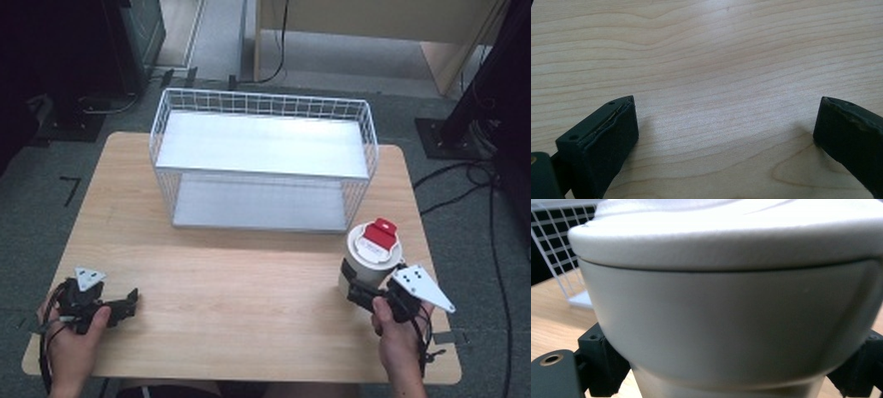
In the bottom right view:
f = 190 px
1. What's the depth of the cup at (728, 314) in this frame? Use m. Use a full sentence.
The cup at (728, 314) sits 0.045 metres from the camera.
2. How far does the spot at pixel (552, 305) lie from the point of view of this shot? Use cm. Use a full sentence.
The camera is separated from the spot at pixel (552, 305) by 43.0 centimetres.
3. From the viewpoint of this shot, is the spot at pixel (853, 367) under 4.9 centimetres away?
Nope
